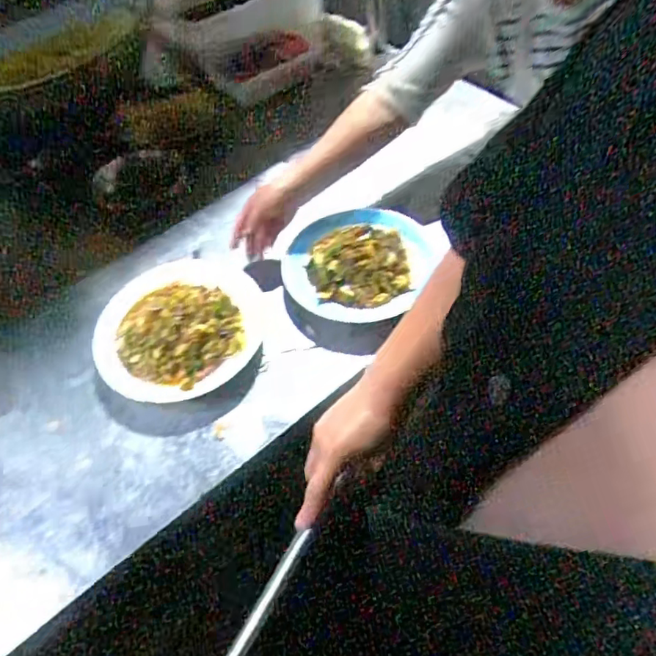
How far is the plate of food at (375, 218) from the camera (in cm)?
93.9
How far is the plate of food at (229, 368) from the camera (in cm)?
89.5
